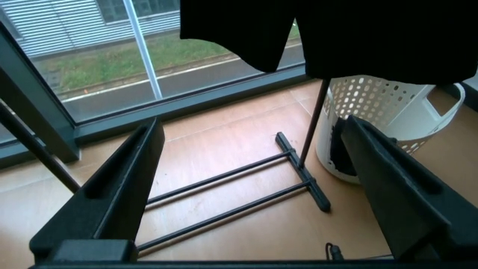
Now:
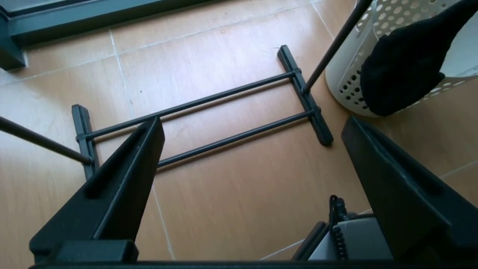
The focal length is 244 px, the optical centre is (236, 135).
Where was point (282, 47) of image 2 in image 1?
[278, 133]
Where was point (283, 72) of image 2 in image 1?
[281, 152]
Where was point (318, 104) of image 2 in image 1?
[313, 175]
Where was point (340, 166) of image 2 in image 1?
[341, 228]
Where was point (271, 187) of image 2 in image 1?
[279, 251]
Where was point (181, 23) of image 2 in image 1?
[198, 122]
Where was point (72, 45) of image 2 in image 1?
[114, 142]
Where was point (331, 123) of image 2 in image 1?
[326, 191]
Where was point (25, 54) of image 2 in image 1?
[80, 151]
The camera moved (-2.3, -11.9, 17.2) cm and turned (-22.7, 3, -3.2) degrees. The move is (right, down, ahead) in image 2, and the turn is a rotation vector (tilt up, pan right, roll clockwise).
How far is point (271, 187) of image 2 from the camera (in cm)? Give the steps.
In image 1: (279, 251)
Lens distortion: small
Without the rotation = (279, 251) rotated by (22.7, -3, 3.2) degrees = (259, 148)
Disparity in y = 148 − 187 = -39 px
Pixels from centre = 148 − 135 = 13 px
Depth = (focal length × move down − pixels from centre × move ahead) ÷ disparity = (244 × (-11.9) − 13 × 17.2) ÷ (-39) = (-2903.6 − 223.6) ÷ (-39) = -3127.2 ÷ (-39) = 80.2 cm
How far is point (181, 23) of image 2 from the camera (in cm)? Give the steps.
In image 1: (198, 122)
Lens distortion: small
Without the rotation = (198, 122) rotated by (22.7, -3, 3.2) degrees = (183, 14)
Disparity in y = 14 − 23 = -9 px, too small to triangulate
Depth ≈ 104.2 cm
